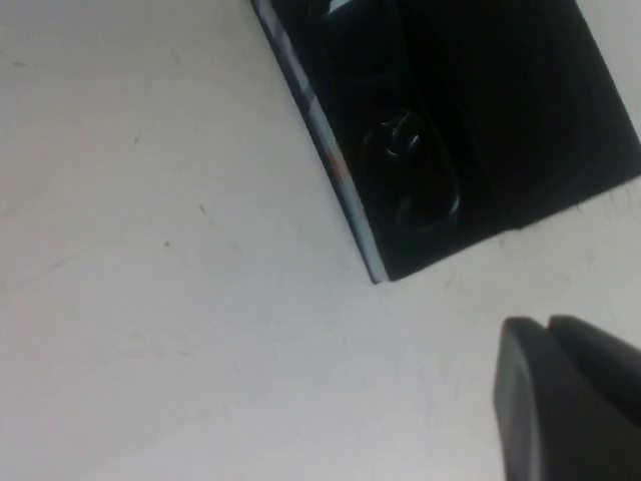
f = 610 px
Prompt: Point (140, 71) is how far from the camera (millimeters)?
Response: The depth is 290 mm.

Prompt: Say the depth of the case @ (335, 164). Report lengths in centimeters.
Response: It's roughly 28.6 cm from the lens.

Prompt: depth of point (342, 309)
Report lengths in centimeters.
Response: Around 29.1 cm.

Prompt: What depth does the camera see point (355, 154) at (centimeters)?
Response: It's roughly 27.7 cm from the lens.

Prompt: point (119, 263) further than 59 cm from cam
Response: No.

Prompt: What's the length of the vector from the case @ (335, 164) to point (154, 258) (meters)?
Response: Just about 0.095 m.

